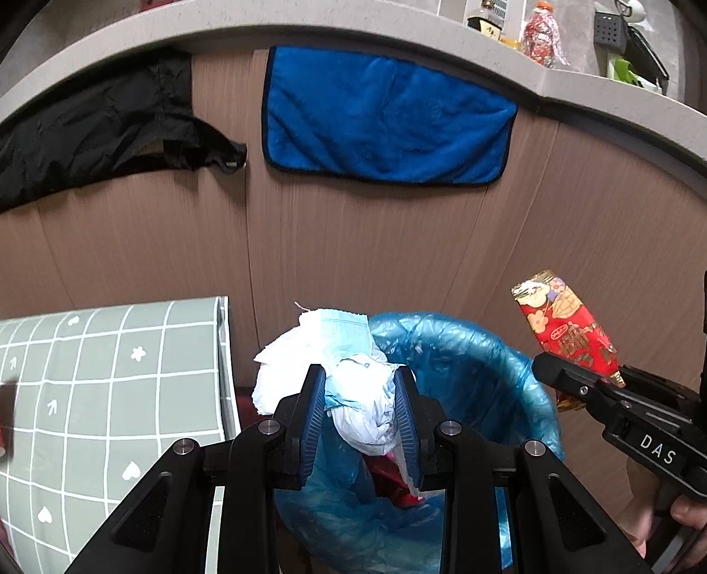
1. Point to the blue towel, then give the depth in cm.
[384, 119], 30.6 centimetres
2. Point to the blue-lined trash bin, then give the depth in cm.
[473, 365], 25.9 centimetres
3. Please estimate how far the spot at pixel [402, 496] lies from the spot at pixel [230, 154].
Estimated: 43.3 centimetres.
